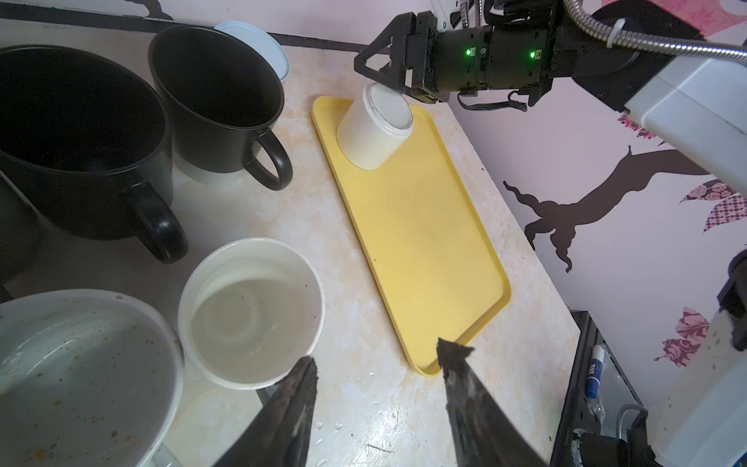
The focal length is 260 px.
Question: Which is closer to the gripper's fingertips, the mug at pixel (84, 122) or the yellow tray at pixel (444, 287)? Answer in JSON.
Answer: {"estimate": "mug"}

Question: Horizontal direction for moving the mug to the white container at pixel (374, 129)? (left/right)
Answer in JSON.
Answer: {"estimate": "right"}

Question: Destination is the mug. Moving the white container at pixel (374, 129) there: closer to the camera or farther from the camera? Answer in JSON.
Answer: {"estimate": "closer"}

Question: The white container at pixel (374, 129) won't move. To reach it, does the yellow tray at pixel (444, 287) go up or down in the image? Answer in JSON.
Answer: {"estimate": "up"}

